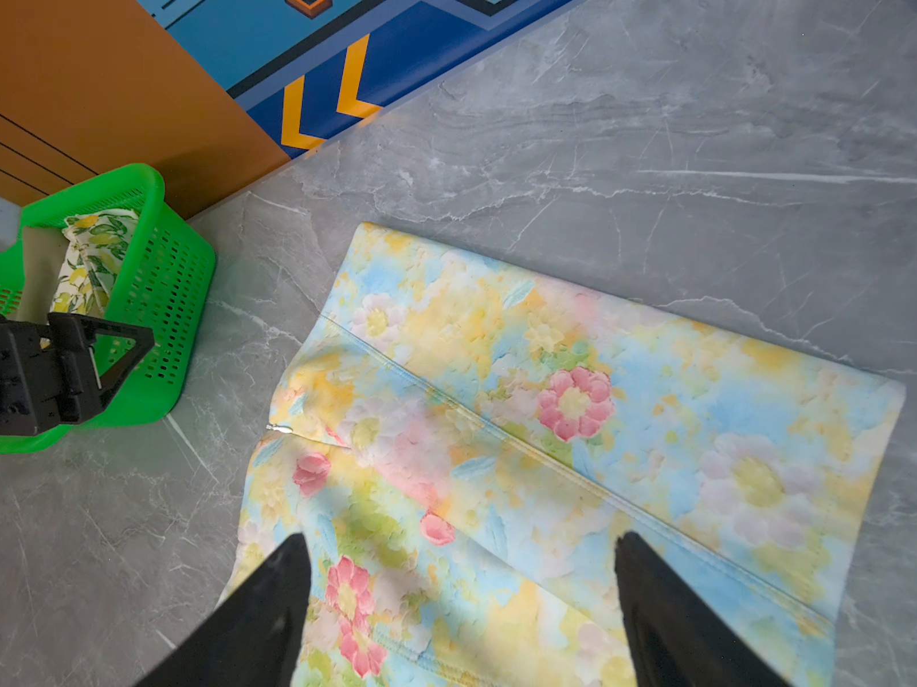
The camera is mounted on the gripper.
left/right distance from the fingertips to the floral skirt at (506, 416)
Answer in cm. No need to be exact.
Answer: 3 right
left/right distance from the fingertips to the green basket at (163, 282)
Answer in cm. No need to be exact.
Answer: 29 left
With 40 cm more along my pointing direction, would I still be short of the green basket? Return a boolean.
Answer: false
